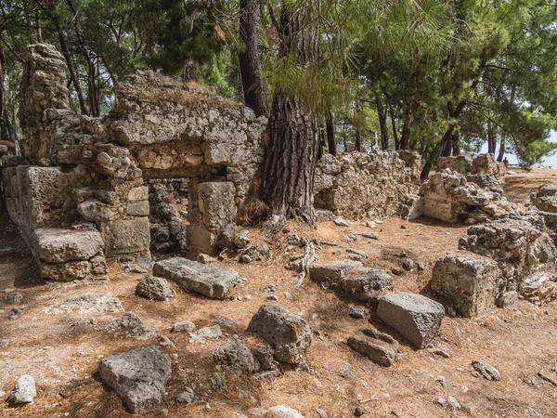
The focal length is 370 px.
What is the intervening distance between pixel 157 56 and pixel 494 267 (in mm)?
10157

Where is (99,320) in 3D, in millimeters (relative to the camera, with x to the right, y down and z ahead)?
(-1484, 929, 3082)

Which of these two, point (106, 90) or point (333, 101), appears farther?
point (106, 90)

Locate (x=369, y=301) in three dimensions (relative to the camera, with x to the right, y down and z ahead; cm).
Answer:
(107, 109, 437)

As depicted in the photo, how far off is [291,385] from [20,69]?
20311mm

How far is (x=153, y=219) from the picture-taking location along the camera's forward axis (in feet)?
24.7

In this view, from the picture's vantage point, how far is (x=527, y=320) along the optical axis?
4969 millimetres

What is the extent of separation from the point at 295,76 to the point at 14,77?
19.3 meters

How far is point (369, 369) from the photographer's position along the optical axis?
11.0 ft

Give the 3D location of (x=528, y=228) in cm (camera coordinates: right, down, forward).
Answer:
(392, 30, 581)

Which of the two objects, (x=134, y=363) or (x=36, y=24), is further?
(x=36, y=24)

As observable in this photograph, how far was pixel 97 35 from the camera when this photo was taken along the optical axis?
12.3 meters

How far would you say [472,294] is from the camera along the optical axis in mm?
4559

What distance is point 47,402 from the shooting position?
2070mm

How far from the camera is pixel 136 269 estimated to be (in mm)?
4734

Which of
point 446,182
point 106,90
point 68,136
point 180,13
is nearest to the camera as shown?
point 68,136

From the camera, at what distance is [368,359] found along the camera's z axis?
349cm

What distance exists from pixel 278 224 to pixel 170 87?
2623mm

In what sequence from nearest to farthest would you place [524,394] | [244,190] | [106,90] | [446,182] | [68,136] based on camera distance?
[524,394], [68,136], [244,190], [446,182], [106,90]

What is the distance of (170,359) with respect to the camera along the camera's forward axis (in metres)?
2.56

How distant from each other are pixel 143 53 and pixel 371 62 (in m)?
7.77

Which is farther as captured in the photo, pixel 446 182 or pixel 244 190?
pixel 446 182

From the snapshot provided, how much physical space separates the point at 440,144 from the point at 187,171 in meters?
11.7
